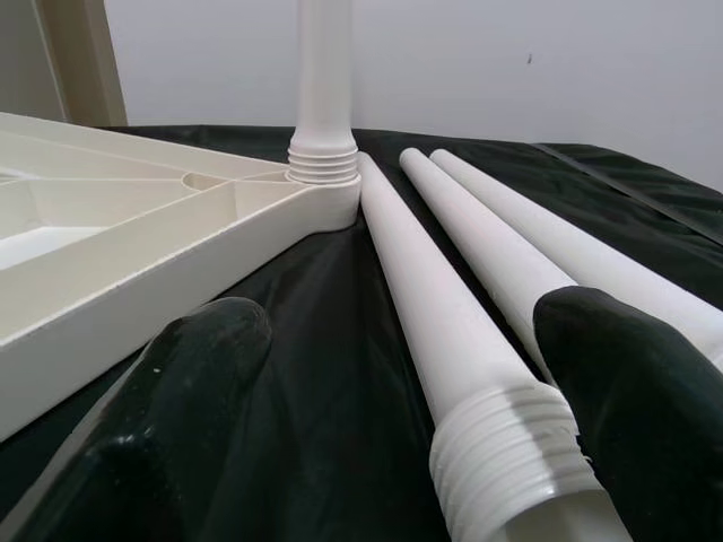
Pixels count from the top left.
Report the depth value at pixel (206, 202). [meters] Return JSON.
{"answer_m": 0.267}

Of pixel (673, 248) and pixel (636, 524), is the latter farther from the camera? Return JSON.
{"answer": false}

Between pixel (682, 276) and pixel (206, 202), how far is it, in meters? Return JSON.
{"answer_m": 0.282}

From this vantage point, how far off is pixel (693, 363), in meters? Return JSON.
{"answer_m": 0.063}

